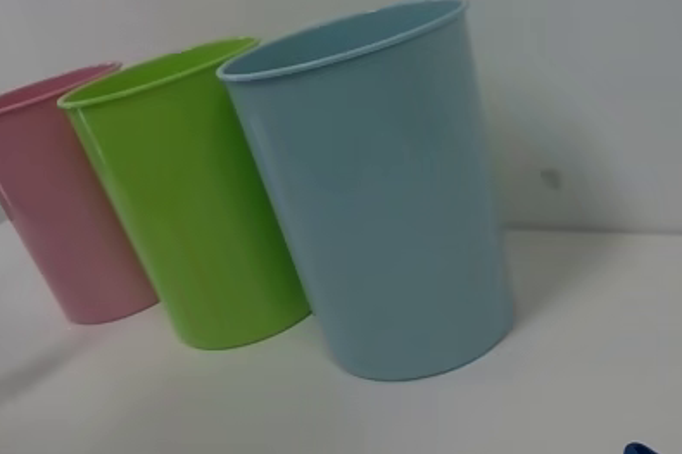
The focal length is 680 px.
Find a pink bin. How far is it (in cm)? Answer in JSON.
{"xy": [33, 161], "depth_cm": 58.5}
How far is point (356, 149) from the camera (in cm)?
38.6
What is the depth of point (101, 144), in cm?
48.9
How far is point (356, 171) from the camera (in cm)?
39.4
